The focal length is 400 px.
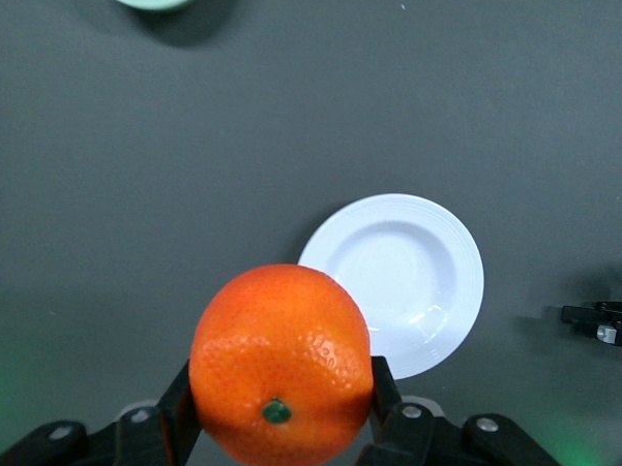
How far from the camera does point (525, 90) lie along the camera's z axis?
1.527ft

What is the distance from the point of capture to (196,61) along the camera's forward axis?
424 mm

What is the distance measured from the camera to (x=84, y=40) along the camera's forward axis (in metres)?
0.411

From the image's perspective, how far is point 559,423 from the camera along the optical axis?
54.4cm

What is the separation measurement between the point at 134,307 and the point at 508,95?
1.633 feet

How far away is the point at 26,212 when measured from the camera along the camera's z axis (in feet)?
1.413

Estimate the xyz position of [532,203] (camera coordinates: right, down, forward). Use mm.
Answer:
(272, -37, 488)

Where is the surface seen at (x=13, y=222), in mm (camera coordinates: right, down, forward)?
(-320, -11, 431)

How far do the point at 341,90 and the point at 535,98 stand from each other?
232 millimetres

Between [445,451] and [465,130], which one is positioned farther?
[465,130]

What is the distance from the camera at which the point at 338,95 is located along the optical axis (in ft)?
1.460

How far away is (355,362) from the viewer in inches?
5.11

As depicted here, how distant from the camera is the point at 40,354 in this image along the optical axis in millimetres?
456

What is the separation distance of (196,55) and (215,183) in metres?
0.135

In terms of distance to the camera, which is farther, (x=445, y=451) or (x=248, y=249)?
(x=248, y=249)

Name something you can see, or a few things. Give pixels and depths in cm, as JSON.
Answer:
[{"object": "orange", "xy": [282, 367], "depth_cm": 12.3}]

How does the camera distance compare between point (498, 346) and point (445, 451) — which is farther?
point (498, 346)

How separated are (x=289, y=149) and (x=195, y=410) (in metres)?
0.348
